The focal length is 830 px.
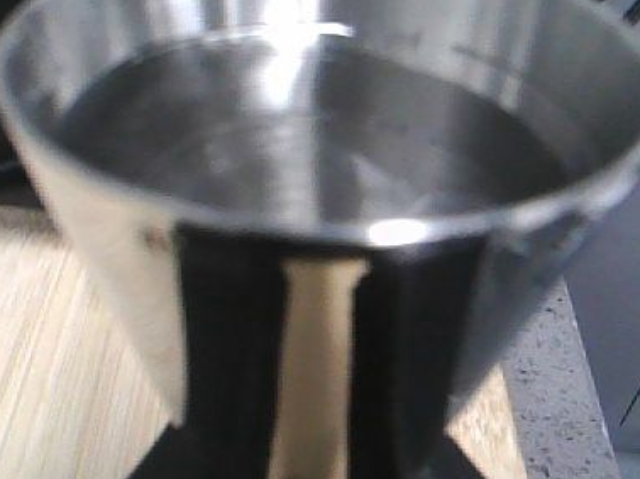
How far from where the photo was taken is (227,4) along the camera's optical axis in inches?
3.61

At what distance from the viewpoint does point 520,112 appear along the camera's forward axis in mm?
90

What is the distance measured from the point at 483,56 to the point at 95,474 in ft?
0.428

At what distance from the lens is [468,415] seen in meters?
0.202

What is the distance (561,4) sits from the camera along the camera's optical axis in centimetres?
8.4

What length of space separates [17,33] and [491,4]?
4.8 centimetres

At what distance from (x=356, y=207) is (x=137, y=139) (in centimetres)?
2.5

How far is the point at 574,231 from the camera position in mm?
59

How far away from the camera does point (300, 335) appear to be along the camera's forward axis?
0.058 metres

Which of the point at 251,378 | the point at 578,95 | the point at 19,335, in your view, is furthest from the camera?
the point at 19,335

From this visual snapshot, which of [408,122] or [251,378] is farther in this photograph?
[408,122]

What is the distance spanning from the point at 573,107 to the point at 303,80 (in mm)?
30

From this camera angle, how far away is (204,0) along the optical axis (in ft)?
0.296

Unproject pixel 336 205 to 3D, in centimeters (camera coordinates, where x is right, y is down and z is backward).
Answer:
(0.2, -0.4, -9.4)

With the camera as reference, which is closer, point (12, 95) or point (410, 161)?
point (12, 95)

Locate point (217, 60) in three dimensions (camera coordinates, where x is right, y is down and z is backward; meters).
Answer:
(-0.011, -0.020, -0.092)

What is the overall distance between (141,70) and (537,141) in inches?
1.67

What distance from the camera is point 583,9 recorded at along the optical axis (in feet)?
0.270

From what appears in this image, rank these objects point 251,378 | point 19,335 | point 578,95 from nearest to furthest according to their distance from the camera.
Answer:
point 251,378 → point 578,95 → point 19,335

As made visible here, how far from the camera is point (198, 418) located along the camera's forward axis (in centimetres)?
7.2

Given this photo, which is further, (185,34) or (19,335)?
(19,335)

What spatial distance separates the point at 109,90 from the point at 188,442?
0.117ft

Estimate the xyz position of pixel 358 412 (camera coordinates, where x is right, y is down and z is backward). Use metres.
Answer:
(0.003, 0.013, -0.066)
